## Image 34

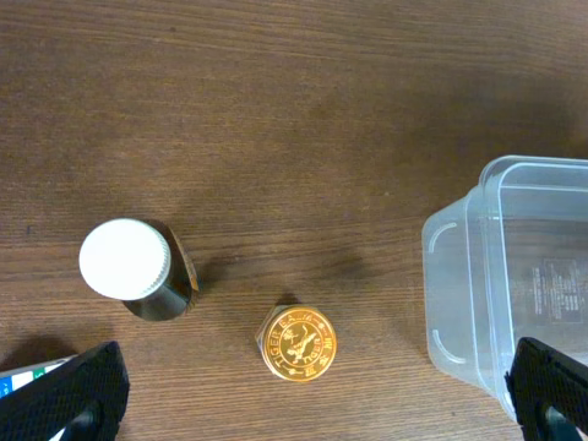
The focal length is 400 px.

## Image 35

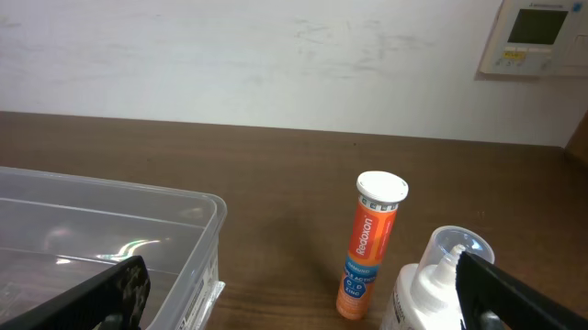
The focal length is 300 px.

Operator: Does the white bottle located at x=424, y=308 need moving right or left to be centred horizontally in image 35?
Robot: left
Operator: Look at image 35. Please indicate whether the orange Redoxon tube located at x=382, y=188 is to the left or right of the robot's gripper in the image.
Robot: right
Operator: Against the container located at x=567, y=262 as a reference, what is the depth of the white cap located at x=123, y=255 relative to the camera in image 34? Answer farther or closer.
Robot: closer
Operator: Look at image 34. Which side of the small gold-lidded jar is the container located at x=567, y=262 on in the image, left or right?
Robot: right
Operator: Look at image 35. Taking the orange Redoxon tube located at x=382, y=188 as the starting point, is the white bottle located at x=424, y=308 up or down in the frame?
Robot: down
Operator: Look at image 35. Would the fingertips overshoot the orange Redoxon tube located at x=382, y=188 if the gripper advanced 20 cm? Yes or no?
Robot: yes
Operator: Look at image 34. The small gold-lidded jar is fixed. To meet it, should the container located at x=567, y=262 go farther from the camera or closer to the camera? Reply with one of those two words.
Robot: closer
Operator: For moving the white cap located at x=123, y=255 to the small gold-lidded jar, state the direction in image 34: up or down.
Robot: down
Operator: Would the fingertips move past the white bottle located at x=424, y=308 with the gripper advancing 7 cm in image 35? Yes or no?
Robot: yes
